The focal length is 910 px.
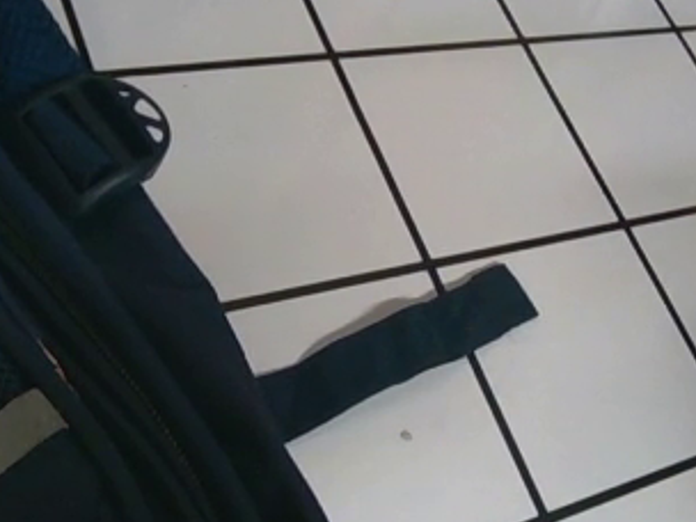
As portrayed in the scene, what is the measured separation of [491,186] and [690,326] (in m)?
0.099

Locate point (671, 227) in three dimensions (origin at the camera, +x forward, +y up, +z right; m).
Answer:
(0.395, 0.014, 0.140)

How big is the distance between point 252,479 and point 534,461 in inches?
5.96

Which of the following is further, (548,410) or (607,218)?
(607,218)

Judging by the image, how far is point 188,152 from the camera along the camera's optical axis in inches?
12.91

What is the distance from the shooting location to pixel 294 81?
362 millimetres

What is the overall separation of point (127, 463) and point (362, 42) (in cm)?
25.0

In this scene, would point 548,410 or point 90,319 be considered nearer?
point 90,319

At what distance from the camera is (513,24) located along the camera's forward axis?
42.9 cm

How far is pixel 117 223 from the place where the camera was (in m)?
0.223

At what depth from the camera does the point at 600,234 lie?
1.241 feet

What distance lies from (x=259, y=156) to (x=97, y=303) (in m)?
0.151

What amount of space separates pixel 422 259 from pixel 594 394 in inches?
3.19

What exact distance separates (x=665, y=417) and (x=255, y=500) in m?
0.208

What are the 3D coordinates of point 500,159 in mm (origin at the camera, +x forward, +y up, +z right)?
(380, 42, 63)

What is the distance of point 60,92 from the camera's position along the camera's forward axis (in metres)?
0.228

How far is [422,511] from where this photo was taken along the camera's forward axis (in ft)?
0.945

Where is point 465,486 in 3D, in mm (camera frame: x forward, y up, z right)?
(298, -75, 39)

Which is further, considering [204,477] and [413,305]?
[413,305]

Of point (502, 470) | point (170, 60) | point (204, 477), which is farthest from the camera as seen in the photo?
point (170, 60)

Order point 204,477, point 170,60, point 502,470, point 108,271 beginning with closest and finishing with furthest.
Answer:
point 204,477 → point 108,271 → point 502,470 → point 170,60

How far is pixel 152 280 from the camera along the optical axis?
21.6cm

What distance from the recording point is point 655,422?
0.339 m
